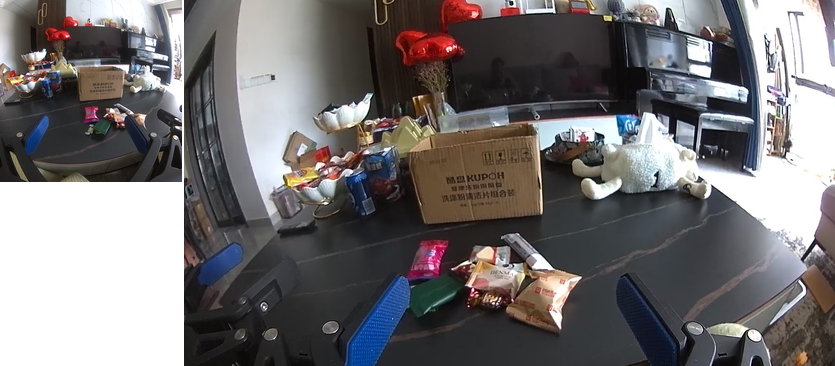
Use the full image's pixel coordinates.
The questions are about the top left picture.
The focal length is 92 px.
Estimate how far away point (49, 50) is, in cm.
170.8
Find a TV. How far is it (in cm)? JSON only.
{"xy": [95, 42], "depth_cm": 169.7}
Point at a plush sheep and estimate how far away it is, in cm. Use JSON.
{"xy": [146, 82], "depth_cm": 52.6}
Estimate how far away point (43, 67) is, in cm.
150.6
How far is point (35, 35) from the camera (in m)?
3.03
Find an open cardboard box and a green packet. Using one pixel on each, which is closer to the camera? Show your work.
Open cardboard box: at (100, 83), depth ~ 43.5 cm
Green packet: at (102, 126), depth ~ 28.6 cm
Depths: 28.6 < 43.5
Closer to the camera: green packet
